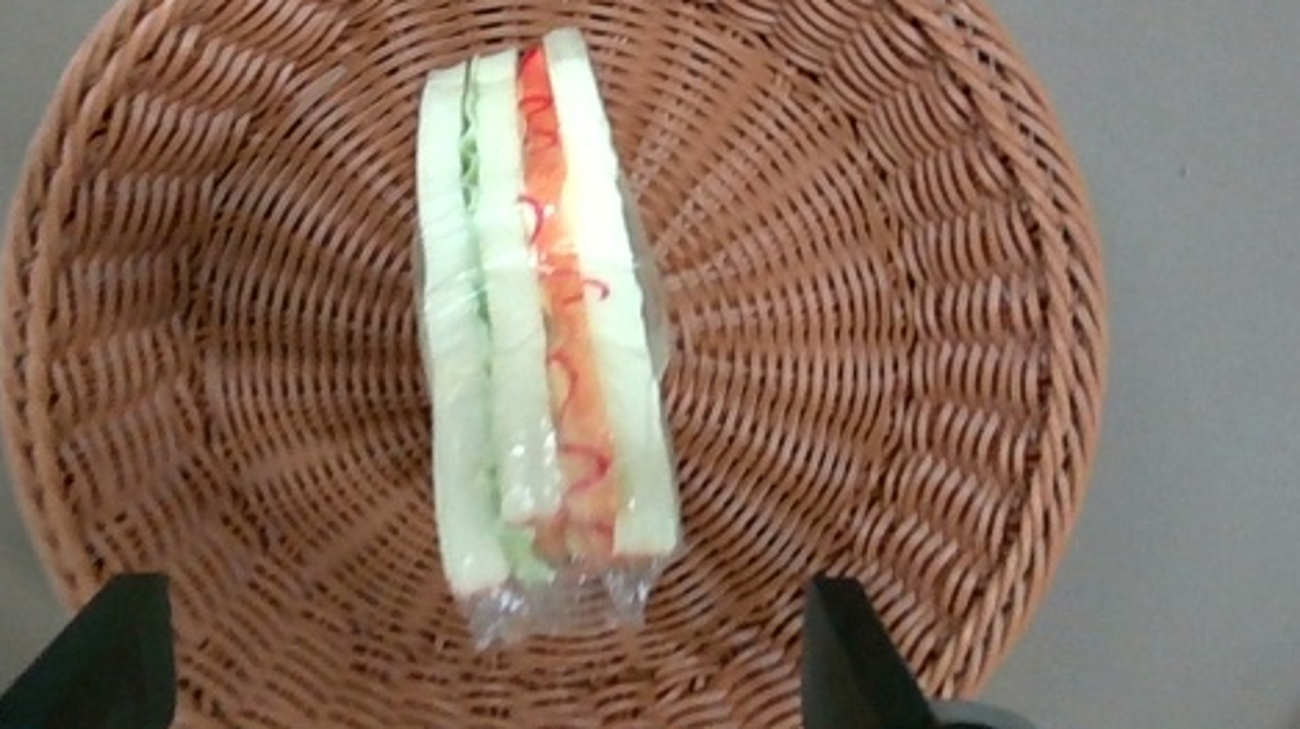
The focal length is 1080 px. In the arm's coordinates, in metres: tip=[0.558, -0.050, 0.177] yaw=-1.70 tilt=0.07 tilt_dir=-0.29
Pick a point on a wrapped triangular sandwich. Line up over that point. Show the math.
Wrapped triangular sandwich: pixel (541, 336)
Where the gripper would land: (509, 497)
Offset right in the image ≈ 0.007 m
Offset up in the image ≈ 0.027 m
Image right, in the arm's axes = (cos(yaw), sin(yaw)) = (cos(-1.70), sin(-1.70)) = (-0.129, -0.992)
Image up, in the arm's axes = (-sin(yaw), cos(yaw)) = (0.992, -0.129)
Move = offset right * image right + offset up * image up = 0.007 * (-0.129, -0.992) + 0.027 * (0.992, -0.129) = (0.026, -0.010) m
New position = tip + move = (0.558, -0.050) + (0.026, -0.010) = (0.584, -0.060) m
Distance to move = sqrt(0.026^2 + (-0.010)^2) = 0.028 m
Lined up before moving (within 0.02 m)? 0.028 >= 0.02, so no
